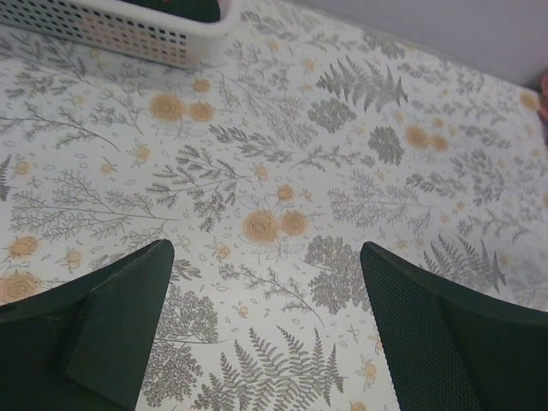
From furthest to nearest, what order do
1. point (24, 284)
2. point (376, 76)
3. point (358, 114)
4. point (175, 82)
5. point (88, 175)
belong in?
point (376, 76) → point (358, 114) → point (175, 82) → point (88, 175) → point (24, 284)

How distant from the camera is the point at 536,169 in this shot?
1.819 feet

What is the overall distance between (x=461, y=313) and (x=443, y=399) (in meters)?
0.025

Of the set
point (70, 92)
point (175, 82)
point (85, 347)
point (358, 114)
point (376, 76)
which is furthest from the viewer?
point (376, 76)

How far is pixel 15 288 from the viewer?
0.300 metres

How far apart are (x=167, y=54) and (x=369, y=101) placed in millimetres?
290

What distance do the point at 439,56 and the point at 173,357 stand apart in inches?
24.42

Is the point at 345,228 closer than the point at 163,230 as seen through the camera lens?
No

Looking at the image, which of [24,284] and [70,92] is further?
[70,92]

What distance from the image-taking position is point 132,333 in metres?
0.109

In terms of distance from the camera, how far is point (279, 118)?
0.441 meters

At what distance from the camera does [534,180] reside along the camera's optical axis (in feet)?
1.788

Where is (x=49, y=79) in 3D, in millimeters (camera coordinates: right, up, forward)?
(-244, 145, 371)

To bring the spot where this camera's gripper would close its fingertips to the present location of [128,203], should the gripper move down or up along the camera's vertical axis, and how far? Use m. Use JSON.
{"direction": "up", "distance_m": 0.024}

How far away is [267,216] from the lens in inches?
15.42

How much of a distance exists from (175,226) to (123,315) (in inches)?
10.30

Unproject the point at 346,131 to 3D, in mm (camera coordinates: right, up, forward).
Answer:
(110, 107, 466)

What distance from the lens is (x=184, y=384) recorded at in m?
0.313

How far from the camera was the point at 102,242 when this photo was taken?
1.092 ft

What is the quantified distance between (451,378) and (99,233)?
1.094 ft

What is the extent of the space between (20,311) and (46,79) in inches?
15.41

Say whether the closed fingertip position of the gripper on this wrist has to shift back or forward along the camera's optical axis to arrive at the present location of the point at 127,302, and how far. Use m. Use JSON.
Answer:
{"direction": "back", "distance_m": 0.044}

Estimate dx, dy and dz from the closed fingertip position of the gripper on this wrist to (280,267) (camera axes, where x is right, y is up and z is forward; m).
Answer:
(0.016, -0.048, 0.227)

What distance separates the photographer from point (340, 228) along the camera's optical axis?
413 mm

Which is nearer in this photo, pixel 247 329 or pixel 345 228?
pixel 247 329

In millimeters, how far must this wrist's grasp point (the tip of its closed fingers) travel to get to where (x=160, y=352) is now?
228

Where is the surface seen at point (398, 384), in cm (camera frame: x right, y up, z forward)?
(4.2, -5.7, 10.8)
